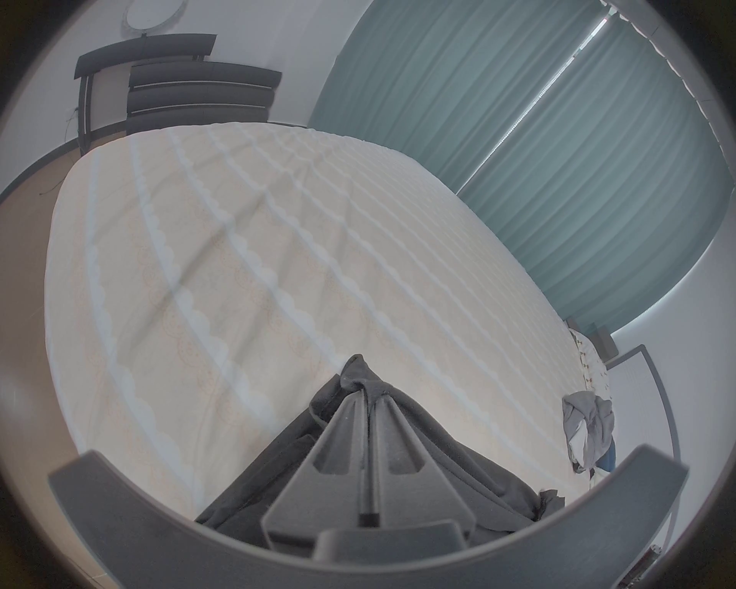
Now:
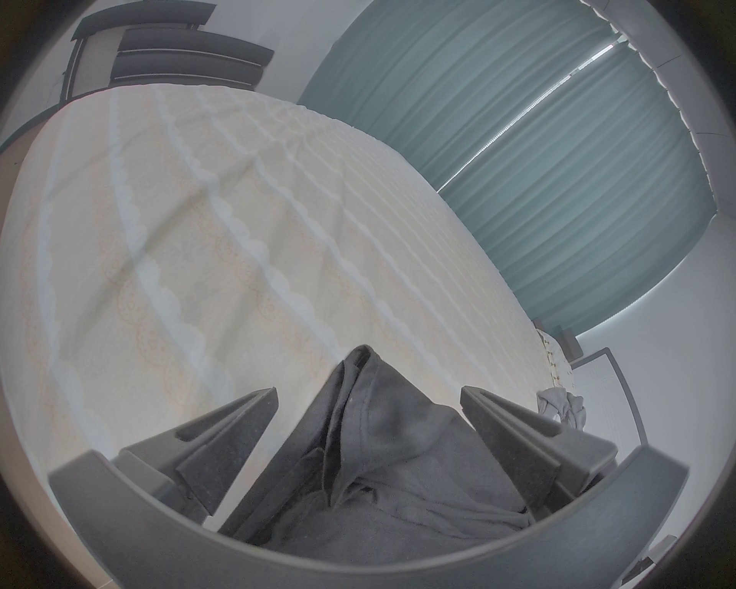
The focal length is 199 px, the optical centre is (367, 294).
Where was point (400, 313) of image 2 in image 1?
[399, 323]
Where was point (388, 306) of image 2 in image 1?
[387, 316]
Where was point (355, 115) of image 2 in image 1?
[369, 126]
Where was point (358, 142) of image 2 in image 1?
[368, 156]
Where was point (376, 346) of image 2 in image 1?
[369, 355]
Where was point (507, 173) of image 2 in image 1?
[526, 167]
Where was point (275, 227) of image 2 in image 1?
[284, 254]
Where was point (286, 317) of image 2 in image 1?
[291, 330]
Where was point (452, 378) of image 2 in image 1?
[453, 383]
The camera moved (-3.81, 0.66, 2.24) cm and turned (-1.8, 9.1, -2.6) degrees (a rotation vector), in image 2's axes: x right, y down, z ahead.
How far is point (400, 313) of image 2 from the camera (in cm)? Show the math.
Same point in image 1: (399, 323)
Lens distortion: small
Without the rotation = (399, 323) rotated by (1.8, -9.1, 2.6) degrees = (366, 317)
Shift in x = 366 - 400 = -34 px
Pixels from centre = 366 - 367 = -1 px
Depth = (focal length · move right - pixels from centre · move ahead) / shift = (199 · (-3.81) - (-1) · 2.24) / (-34) = (-758.19 - (-2.24)) / (-34) = -755.95 / (-34) = 22.2 cm
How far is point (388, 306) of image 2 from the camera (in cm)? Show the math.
Same point in image 1: (387, 316)
Lens distortion: small
Without the rotation = (387, 316) rotated by (1.8, -9.1, 2.6) degrees = (354, 310)
Shift in x = 354 - 388 = -34 px
Pixels from centre = 354 - 367 = -13 px
Depth = (focal length · move right - pixels from centre · move ahead) / shift = (199 · (-3.81) - (-13) · 2.24) / (-34) = (-758.19 - (-29.12)) / (-34) = -729.07 / (-34) = 21.4 cm
